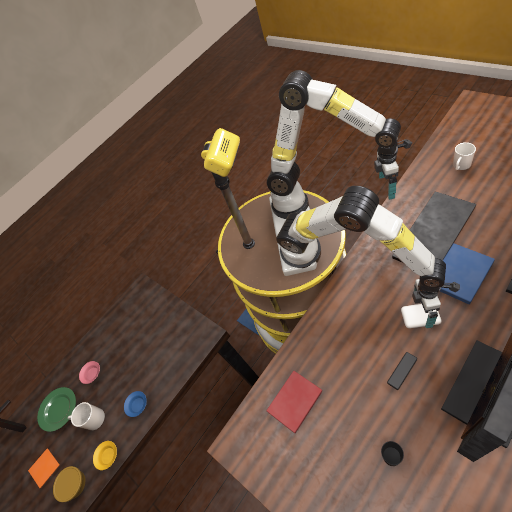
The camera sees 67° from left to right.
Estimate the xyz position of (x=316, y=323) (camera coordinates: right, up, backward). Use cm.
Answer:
(24.7, -27.6, -156.7)

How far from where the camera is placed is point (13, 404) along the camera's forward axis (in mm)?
2669

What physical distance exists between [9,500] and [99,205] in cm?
263.9

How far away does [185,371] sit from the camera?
1.591 metres

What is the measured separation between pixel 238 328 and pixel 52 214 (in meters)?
2.409

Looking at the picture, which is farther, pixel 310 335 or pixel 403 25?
pixel 403 25

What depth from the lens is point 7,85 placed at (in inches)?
150.11

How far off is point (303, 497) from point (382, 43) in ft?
12.601

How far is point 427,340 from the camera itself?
141.6 centimetres

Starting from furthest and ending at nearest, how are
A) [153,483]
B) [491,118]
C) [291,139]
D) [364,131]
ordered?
[153,483] > [491,118] > [291,139] > [364,131]

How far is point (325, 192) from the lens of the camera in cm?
299.0

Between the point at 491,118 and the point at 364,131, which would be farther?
the point at 491,118

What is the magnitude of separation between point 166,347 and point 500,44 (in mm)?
3412

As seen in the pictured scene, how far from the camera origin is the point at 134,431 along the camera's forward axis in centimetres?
150.7

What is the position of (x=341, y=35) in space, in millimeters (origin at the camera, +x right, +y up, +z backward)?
(859, 2216, -3850)

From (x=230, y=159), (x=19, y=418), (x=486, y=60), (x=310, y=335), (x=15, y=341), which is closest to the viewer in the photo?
(x=230, y=159)

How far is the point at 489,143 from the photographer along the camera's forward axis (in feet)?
6.040

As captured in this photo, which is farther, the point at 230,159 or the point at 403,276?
the point at 403,276

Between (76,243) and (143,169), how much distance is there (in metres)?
0.956

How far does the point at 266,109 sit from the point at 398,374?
3.087 meters

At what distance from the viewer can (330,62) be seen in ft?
12.928

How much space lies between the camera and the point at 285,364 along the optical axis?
150.6 cm

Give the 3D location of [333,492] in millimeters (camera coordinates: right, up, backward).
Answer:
(250, -762, -1234)
